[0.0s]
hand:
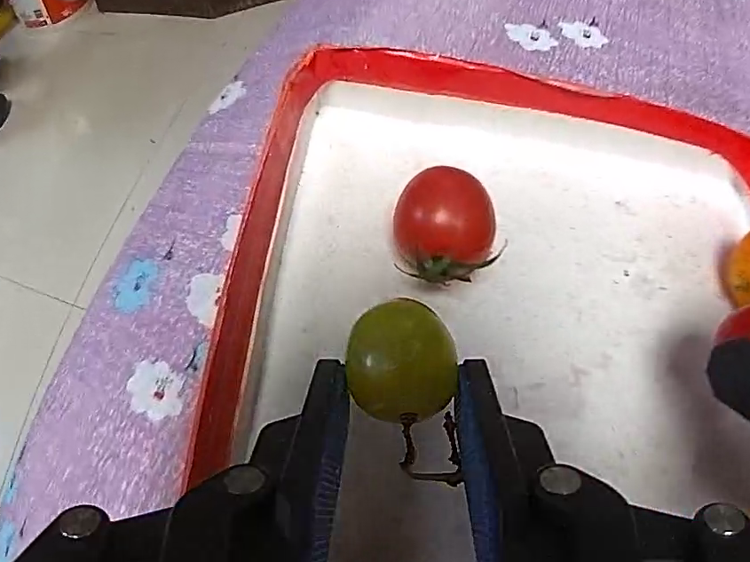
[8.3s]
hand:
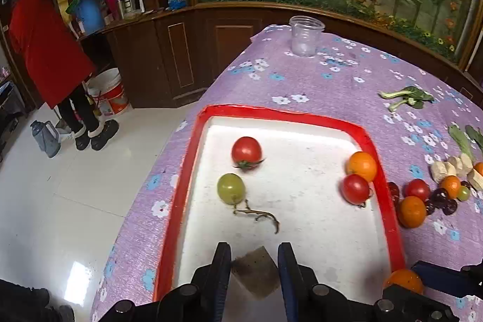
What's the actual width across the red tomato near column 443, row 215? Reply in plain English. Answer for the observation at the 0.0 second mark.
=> Around 1.2 inches, I'd say.
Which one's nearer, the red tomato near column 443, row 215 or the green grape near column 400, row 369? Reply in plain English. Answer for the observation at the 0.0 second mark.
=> The green grape is closer.
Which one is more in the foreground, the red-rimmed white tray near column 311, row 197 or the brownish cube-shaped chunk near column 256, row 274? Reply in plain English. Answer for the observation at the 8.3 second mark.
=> The nearer one is the brownish cube-shaped chunk.
